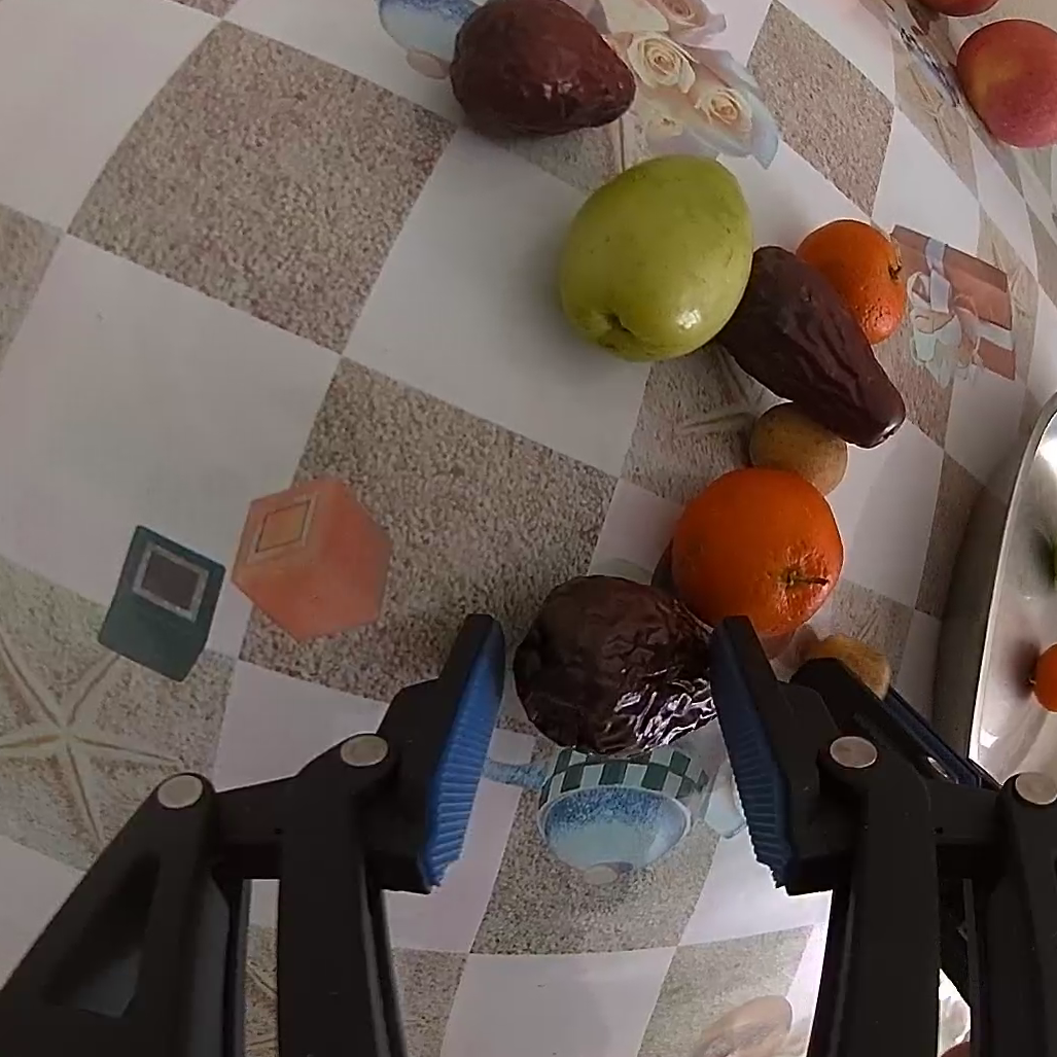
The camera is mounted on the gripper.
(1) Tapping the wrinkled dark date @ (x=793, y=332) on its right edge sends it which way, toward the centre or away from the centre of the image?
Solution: toward the centre
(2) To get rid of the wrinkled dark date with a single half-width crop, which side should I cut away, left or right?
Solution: right
